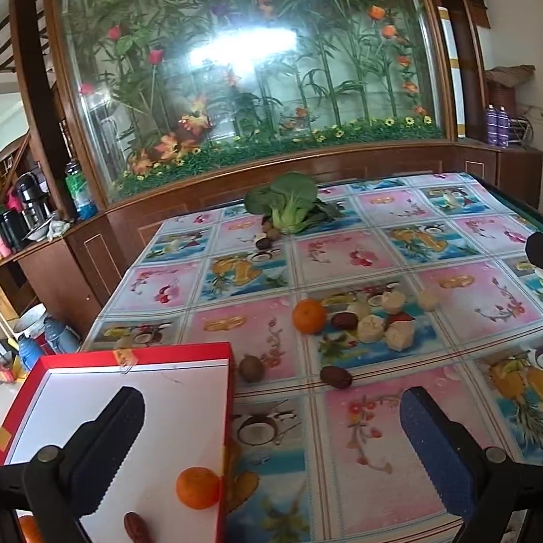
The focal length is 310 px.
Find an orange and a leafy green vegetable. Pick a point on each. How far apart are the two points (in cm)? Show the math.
Orange: at (198, 483), depth: about 16.6 cm
Leafy green vegetable: at (292, 204), depth: about 46.6 cm
Difference in the image plane: about 28.3 cm
Depth difference = 46.6 - 16.6 = 30.0 cm
Straight-line distance = sqrt(difference in the image plane^2 + depth difference^2) = sqrt(28.3^2 + 30.0^2) = 41.2 cm
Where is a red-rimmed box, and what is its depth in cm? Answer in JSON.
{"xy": [184, 384], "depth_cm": 26.9}
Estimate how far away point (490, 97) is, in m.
0.952
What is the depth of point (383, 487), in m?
0.164
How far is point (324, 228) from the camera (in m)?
0.489
